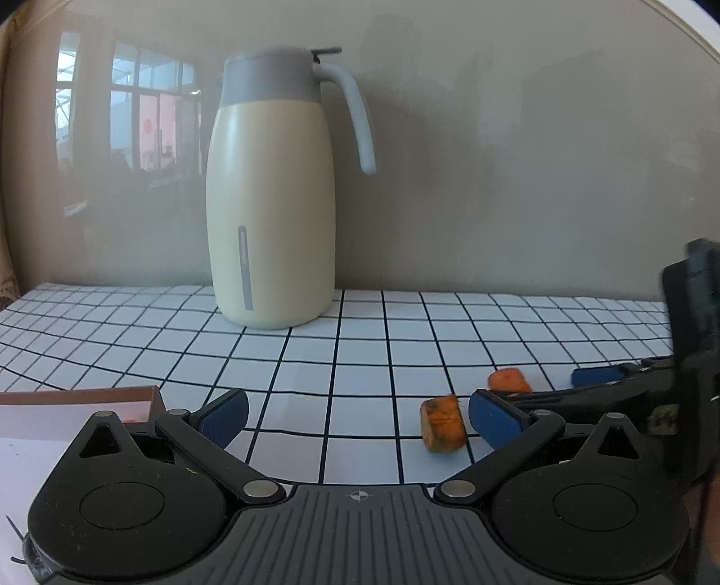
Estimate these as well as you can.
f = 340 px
From the camera, how far is the spot at (444,218)? 15.7 inches
If I'm looking through this camera, how far away is the spot at (285,434)? 8.4 inches
Depth reading at the spot at (314,64)? 9.7 inches
I'd like to know which is nearer the camera: the spot at (594,328) or the spot at (307,176). The spot at (307,176)
What's the depth of the spot at (282,69) in this frame? 9.1 inches
